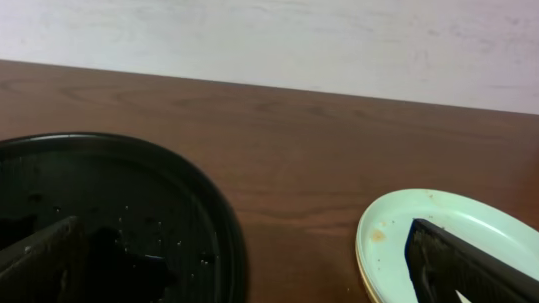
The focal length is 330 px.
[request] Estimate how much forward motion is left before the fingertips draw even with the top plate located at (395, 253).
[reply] 143 mm
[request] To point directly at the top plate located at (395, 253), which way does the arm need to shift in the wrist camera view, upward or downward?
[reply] down
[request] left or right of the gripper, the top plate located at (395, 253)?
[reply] right
